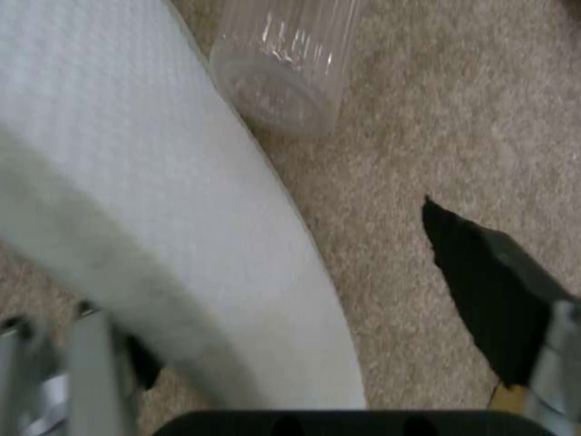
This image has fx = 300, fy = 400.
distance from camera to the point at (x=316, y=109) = 153 millimetres
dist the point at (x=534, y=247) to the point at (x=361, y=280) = 160 millimetres
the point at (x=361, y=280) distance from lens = 168 millimetres
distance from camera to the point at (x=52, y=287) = 111 millimetres
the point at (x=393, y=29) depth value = 171 millimetres
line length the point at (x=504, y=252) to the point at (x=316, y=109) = 96 millimetres
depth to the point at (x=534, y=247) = 228 millimetres
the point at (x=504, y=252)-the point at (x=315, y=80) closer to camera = the point at (x=504, y=252)
